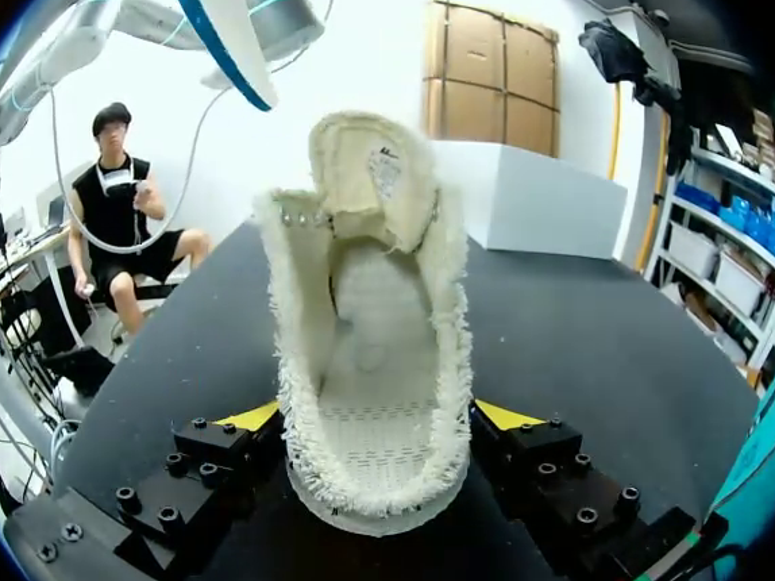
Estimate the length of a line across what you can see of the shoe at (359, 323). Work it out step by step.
Real size ≈ 7.4 cm
Opposite edges: (276, 333), (466, 311)
Apparent size = sqrt((466 - 276)^2 + (333 - 311)^2) = 191 px
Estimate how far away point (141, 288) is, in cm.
152.5
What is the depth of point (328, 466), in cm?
7.6
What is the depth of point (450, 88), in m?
1.06
